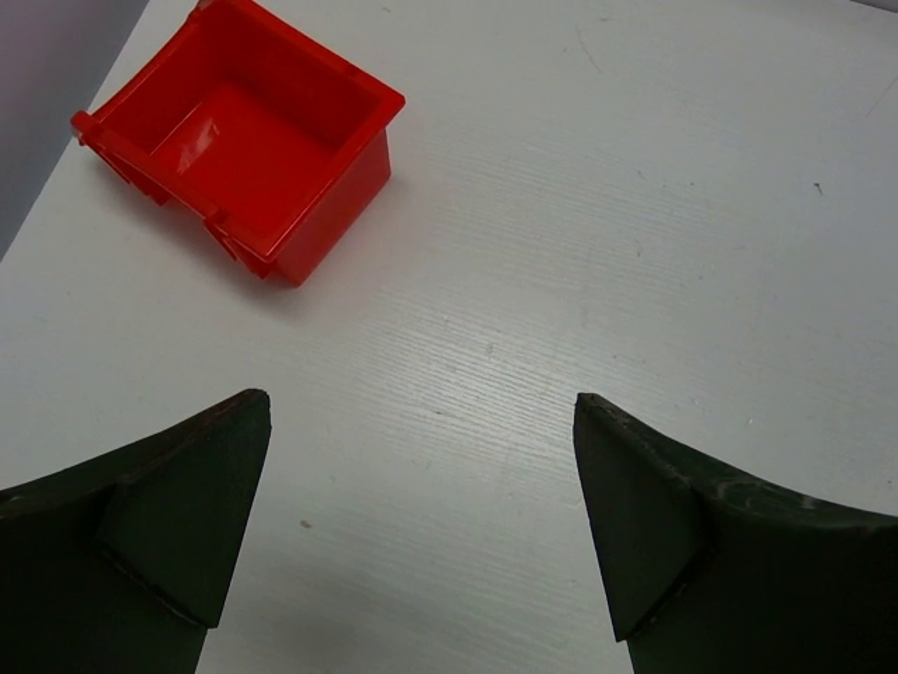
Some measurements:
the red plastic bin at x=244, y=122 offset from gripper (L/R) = Left 132 millimetres.
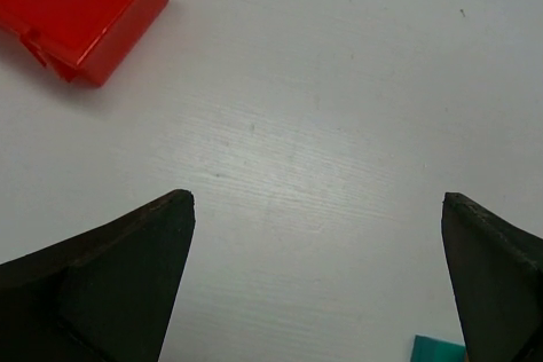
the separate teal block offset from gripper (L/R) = Right 91 millimetres.
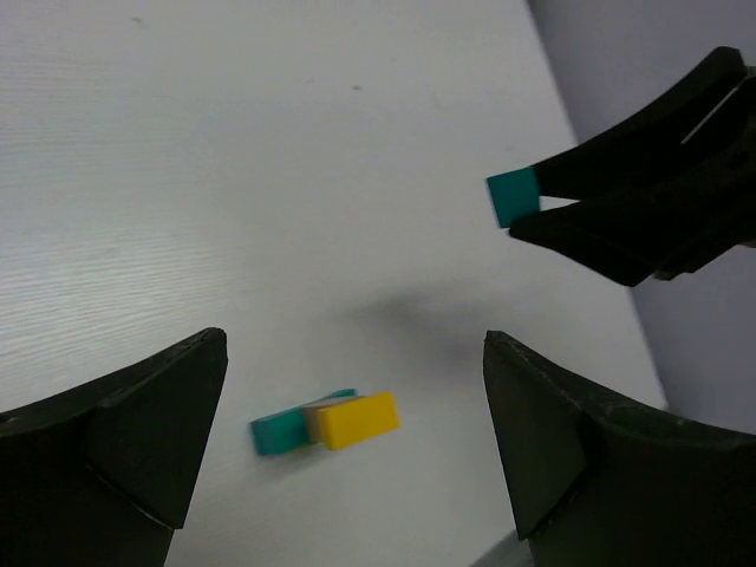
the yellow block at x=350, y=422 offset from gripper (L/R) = Left 7 millimetres.
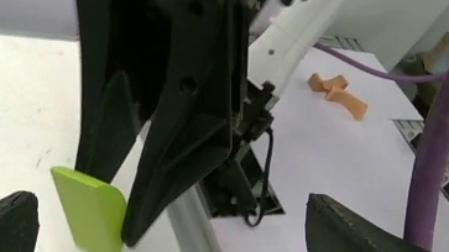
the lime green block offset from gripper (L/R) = Left 35 millimetres.
